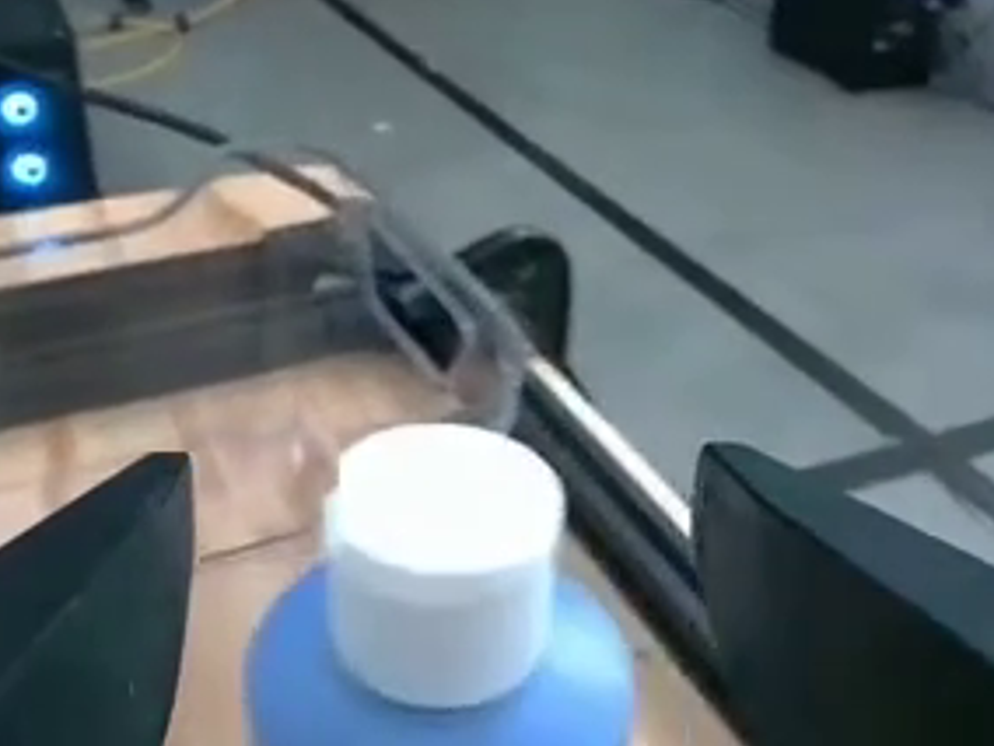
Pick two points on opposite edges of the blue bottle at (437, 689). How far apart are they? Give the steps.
Physical size ≈ 4.8 cm
Endpoints: (246, 689), (631, 689)
Size in pixels = 631 − 246 = 385 px
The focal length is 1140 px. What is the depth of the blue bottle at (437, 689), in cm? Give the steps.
Distance from the camera = focal length × physical size ÷ size in pixels = 1140 × 4.8 ÷ 385 = 14.2 cm
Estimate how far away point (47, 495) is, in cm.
38.8
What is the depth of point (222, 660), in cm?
32.2
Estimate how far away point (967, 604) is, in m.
0.07
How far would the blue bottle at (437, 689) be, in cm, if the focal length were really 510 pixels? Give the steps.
Distance from the camera = focal length × physical size ÷ size in pixels = 510 × 4.8 ÷ 385 = 6.4 cm
